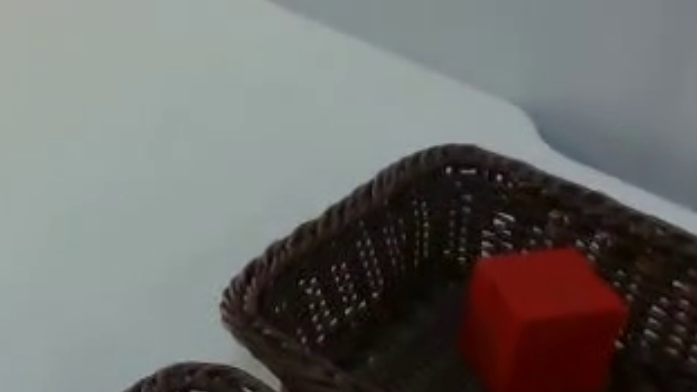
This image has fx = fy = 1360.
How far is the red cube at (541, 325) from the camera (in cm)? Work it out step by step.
True size ≈ 7.1 cm
Edges: (463, 332), (626, 318)
Size in pixels = sqrt((626 - 463)^2 + (332 - 318)^2) = 164 px
Distance = focal length * true size / size in pixels = 1360 * 7.1 / 164 = 58.9 cm
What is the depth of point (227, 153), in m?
0.81
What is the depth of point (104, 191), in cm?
78.7
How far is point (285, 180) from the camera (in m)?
0.79
